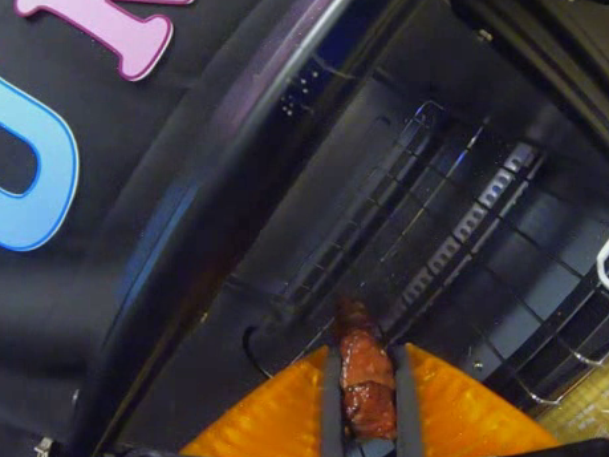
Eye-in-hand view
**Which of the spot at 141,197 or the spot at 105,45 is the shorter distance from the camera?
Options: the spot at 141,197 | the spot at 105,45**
the spot at 105,45

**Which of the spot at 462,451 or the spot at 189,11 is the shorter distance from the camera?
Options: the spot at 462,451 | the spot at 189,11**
the spot at 462,451

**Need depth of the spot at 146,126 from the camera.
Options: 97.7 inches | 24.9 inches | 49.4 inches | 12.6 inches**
24.9 inches

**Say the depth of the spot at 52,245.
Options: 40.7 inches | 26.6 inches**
26.6 inches

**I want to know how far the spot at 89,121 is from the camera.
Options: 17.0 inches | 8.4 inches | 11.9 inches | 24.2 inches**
24.2 inches

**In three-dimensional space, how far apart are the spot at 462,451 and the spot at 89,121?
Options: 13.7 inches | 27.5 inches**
27.5 inches

